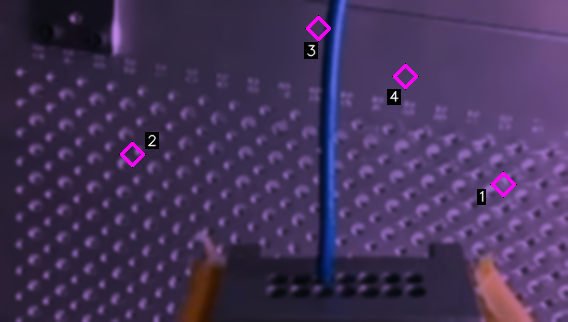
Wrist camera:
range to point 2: 19.4 inches.
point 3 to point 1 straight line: 6.0 inches.
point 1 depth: 18.0 inches.
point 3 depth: 17.8 inches.
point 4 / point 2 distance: 7.3 inches.
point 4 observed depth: 17.7 inches.
